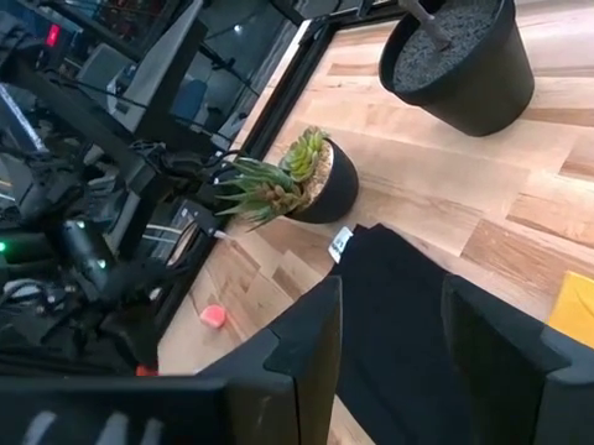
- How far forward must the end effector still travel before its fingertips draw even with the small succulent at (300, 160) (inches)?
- Approximately 14 inches.
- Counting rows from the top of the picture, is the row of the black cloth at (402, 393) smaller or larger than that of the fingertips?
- Larger.
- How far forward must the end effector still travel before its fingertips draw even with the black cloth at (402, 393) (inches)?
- Approximately 6 inches.
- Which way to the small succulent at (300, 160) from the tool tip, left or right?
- Left.
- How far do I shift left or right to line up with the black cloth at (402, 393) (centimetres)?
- 2 centimetres to the right.
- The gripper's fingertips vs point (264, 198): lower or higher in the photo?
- Lower.
